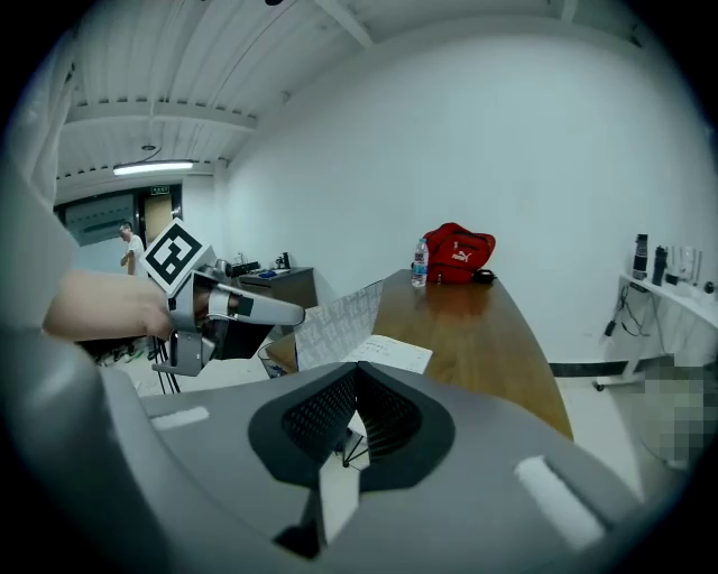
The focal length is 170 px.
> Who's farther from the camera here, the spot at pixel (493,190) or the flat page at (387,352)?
The spot at pixel (493,190) is further away.
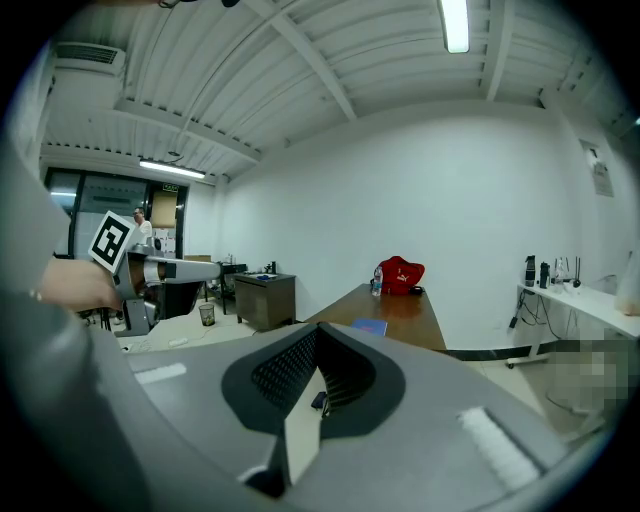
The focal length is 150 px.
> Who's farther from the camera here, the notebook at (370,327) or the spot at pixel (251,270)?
The spot at pixel (251,270) is further away.
